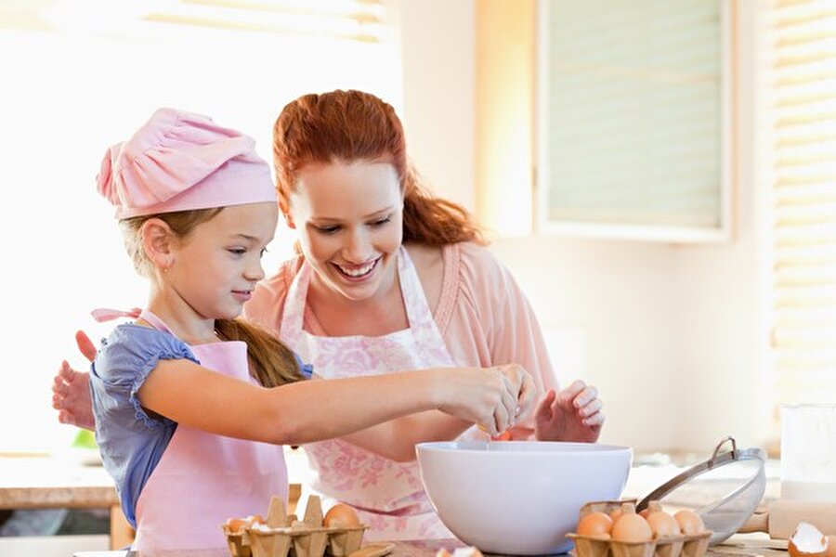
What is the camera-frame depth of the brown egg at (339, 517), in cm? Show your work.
Edges: (323, 520), (360, 520)
Actual span across the view ≈ 4.5 cm
Span in pixels = 360 - 323 = 37 px
Focal length ≈ 2170 px
Depth = focal length × actual span / span in pixels = 2170 × 4.5 / 37 = 263.9 cm
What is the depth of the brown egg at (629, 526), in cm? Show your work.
Edges: (611, 531), (652, 531)
Actual span across the view ≈ 4.8 cm
Span in pixels = 652 - 611 = 41 px
Depth = focal length × actual span / span in pixels = 2170 × 4.8 / 41 = 254.0 cm
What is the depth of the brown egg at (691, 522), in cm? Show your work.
Edges: (682, 509), (696, 535)
Actual span across the view ≈ 3.5 cm
Span in pixels = √((696 - 682)² + (535 - 509)²) = 30 px
Depth = focal length × actual span / span in pixels = 2170 × 3.5 / 30 = 253.2 cm
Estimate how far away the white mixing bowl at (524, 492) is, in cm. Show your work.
Edges: (419, 476), (628, 479)
Actual span across the view ≈ 25.9 cm
Span in pixels = √((628 - 419)² + (479 - 476)²) = 209 px
Depth = focal length × actual span / span in pixels = 2170 × 25.9 / 209 = 268.9 cm
